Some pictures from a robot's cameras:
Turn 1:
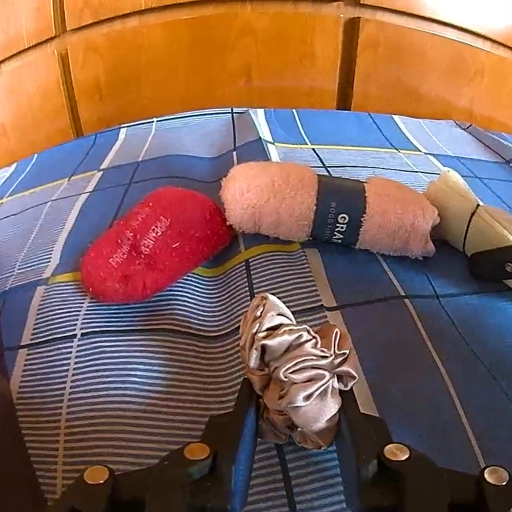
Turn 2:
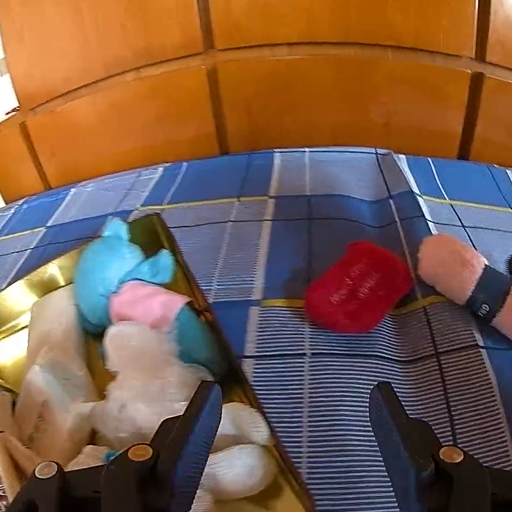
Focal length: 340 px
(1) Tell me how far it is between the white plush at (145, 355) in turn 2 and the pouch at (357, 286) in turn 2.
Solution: about 14.7 cm
